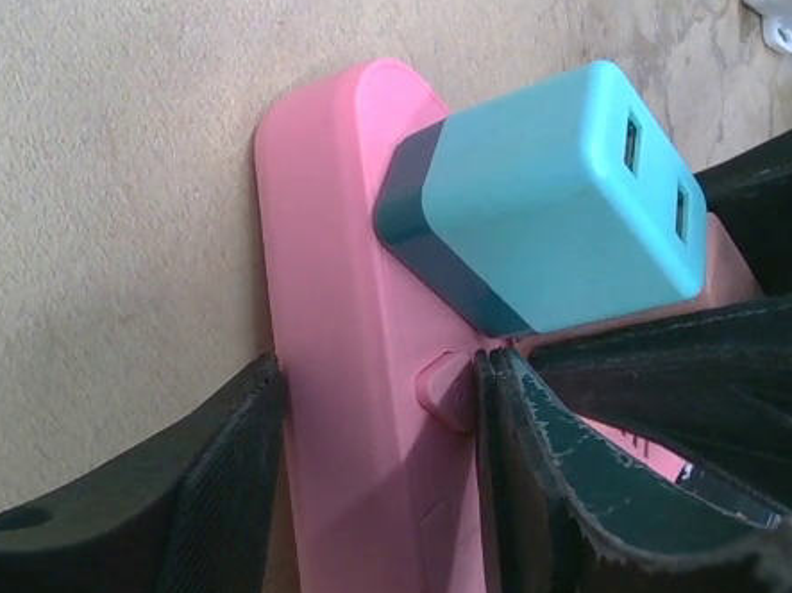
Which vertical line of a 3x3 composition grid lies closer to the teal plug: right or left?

right

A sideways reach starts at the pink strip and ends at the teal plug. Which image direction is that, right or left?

right

